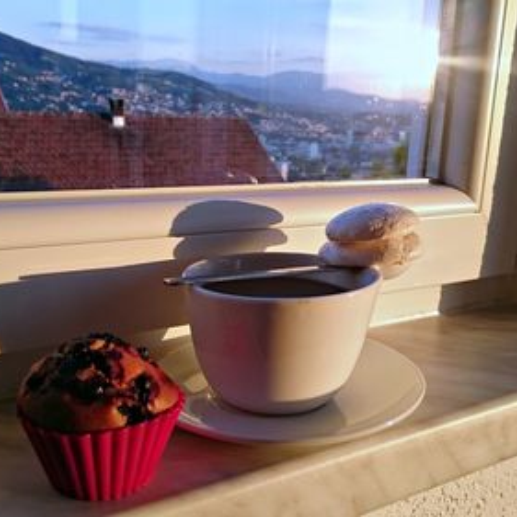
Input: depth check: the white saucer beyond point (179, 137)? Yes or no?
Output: No.
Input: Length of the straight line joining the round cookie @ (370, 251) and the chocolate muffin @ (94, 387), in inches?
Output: 7 inches.
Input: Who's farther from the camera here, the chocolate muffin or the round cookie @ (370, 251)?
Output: The round cookie.
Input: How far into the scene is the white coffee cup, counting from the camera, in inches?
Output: 20 inches.
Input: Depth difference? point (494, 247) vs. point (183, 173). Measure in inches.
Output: 5 inches.
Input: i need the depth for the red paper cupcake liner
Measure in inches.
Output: 19 inches.
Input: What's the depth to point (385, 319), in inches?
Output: 30 inches.
